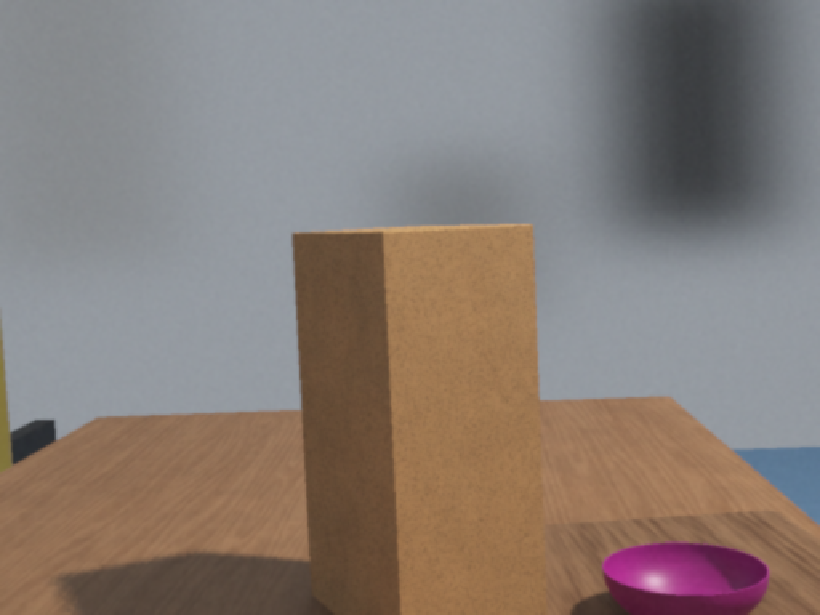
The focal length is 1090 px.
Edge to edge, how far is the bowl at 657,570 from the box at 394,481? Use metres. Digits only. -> 0.042
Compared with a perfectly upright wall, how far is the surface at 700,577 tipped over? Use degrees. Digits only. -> 43
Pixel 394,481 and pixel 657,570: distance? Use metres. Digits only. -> 0.227
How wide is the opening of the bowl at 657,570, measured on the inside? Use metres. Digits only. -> 0.101
